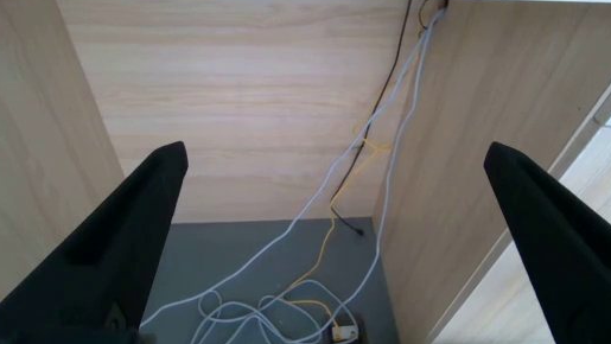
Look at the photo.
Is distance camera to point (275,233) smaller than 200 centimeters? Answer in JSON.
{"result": true}

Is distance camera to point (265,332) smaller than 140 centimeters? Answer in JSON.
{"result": true}

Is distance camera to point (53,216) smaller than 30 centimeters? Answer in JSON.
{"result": false}

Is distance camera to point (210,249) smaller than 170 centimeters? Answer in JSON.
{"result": true}

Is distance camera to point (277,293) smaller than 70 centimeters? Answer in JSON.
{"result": false}

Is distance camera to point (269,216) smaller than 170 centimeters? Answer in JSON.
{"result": true}

